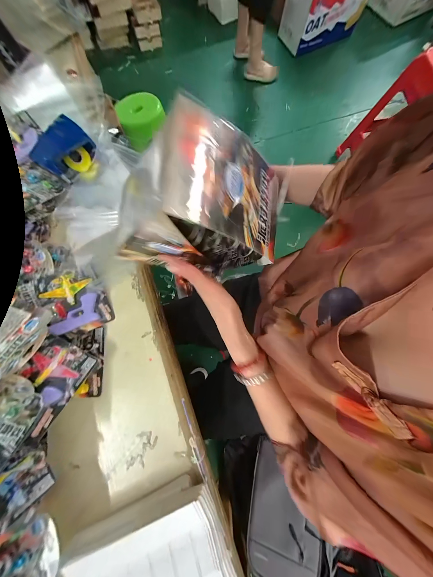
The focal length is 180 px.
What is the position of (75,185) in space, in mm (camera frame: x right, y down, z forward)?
(-360, -264, 467)

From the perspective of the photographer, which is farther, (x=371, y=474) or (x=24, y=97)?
(x=24, y=97)

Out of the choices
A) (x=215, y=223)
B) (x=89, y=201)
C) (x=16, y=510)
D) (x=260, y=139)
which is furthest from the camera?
(x=260, y=139)

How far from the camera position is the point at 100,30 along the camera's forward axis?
1393mm

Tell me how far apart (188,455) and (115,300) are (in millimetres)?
348

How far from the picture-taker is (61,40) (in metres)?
0.58

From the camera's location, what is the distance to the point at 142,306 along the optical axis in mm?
414

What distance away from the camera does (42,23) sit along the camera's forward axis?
0.53 metres

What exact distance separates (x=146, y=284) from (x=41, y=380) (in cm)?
24.2

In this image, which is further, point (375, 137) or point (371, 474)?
point (375, 137)

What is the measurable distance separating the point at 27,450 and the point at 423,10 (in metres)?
3.25

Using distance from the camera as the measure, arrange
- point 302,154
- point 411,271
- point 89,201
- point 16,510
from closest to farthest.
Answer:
point 411,271
point 16,510
point 89,201
point 302,154

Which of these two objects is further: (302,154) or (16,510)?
(302,154)

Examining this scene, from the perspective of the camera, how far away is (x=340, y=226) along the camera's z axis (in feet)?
0.76

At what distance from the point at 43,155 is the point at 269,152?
1410 mm

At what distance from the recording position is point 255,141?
4.150 feet

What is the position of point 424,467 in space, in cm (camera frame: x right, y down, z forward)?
(13.4, 11.5, 11.8)

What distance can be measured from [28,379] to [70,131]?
55.3 centimetres

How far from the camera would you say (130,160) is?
18.55 inches

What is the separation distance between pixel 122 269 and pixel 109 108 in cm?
70.1

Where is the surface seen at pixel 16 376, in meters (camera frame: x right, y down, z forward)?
(-0.337, 0.149, 0.308)

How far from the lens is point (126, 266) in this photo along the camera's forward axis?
0.42 m

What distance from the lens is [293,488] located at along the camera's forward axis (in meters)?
0.23
